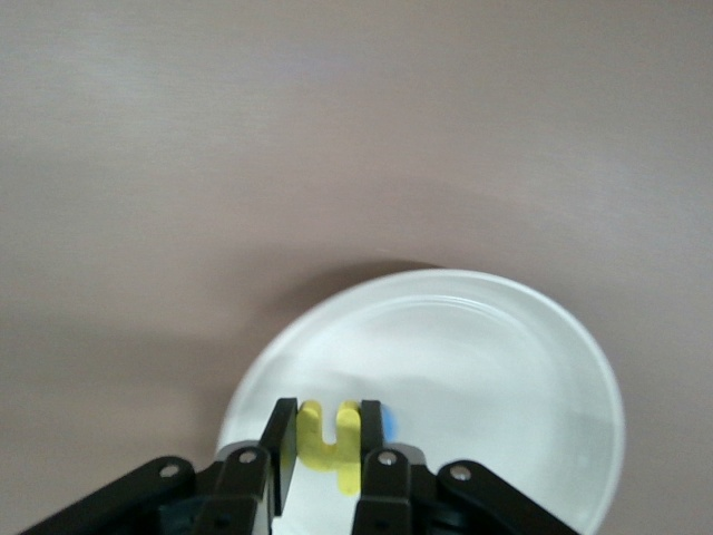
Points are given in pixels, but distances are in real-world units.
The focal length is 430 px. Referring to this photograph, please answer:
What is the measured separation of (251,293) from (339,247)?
4.7 cm

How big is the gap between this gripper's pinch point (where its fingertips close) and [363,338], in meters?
0.055

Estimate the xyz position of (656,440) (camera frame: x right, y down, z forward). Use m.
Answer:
(0.175, 0.101, 0.251)

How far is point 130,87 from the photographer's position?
18.5 cm

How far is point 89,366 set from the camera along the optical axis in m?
0.204

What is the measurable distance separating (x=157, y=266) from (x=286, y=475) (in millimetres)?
116

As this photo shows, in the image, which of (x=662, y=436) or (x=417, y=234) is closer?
(x=417, y=234)

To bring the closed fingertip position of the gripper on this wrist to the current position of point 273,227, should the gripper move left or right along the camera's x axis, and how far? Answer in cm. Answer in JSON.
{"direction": "left", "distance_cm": 2.9}

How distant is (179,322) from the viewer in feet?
0.674

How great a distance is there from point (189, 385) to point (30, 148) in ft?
0.416

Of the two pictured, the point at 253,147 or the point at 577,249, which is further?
the point at 577,249

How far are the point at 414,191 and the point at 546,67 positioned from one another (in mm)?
87

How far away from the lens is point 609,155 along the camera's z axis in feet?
0.710

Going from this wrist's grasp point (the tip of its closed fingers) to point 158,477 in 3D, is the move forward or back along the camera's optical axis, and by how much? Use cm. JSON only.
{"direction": "back", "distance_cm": 5.7}

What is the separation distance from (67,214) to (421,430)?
200mm

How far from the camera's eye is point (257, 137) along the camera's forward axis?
195mm

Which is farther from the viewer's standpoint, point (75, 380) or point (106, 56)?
point (75, 380)

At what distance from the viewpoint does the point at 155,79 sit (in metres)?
0.186

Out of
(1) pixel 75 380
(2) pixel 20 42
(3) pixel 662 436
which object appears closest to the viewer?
(2) pixel 20 42

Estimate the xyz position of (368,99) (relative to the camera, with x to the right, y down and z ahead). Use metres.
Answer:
(0.004, -0.078, 0.198)

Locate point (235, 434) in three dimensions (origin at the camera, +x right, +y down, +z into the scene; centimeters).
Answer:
(-5.6, 7.5, 19.4)

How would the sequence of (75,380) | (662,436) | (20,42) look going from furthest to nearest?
(662,436)
(75,380)
(20,42)

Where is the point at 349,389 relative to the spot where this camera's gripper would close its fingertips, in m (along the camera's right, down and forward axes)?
(0.006, 0.000, 0.051)

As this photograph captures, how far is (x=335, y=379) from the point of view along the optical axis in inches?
8.38

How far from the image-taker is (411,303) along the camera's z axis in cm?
20.7

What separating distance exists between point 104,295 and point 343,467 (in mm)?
137

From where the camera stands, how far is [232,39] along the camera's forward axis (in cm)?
18.7
